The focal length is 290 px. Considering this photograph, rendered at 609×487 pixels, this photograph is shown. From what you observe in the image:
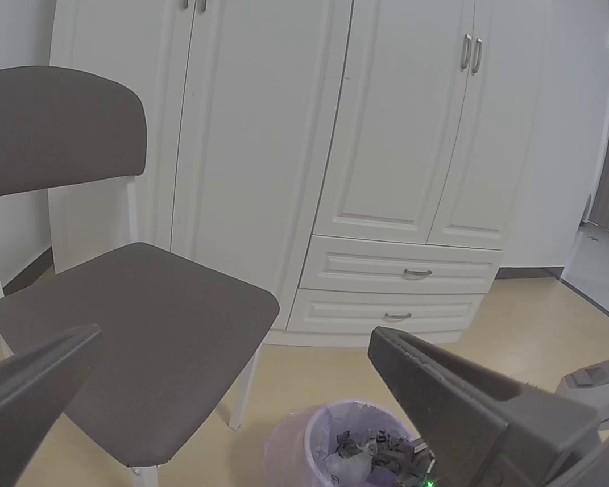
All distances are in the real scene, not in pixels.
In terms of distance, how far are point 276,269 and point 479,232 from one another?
727 millimetres

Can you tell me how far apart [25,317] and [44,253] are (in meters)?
0.882

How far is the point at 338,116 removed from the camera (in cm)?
73.6

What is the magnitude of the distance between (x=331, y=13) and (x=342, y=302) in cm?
86.2

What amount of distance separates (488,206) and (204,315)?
3.233 feet

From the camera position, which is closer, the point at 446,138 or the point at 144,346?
the point at 144,346

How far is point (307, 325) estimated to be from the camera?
103.1 centimetres

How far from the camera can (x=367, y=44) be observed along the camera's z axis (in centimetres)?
66.7

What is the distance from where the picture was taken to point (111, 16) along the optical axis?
0.482 metres

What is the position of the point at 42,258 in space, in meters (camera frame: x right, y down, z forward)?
(-1.043, 0.111, 0.905)

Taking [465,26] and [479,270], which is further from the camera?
[479,270]

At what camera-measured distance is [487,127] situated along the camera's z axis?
85.2 centimetres

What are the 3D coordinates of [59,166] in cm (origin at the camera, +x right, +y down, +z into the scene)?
(-39.9, -11.5, 36.4)

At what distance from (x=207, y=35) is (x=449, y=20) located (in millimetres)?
690

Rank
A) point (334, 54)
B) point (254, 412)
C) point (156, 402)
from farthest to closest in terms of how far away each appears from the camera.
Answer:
1. point (254, 412)
2. point (334, 54)
3. point (156, 402)

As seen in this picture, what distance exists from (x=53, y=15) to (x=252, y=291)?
116.4 cm

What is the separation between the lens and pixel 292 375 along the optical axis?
3.110 ft

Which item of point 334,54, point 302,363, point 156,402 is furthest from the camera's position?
point 302,363

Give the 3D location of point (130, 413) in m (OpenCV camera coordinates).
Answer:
(-0.179, 0.200, 0.274)

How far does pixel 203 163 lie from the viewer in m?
0.712

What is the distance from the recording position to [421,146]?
32.63 inches

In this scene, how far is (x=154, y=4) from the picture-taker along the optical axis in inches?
19.65
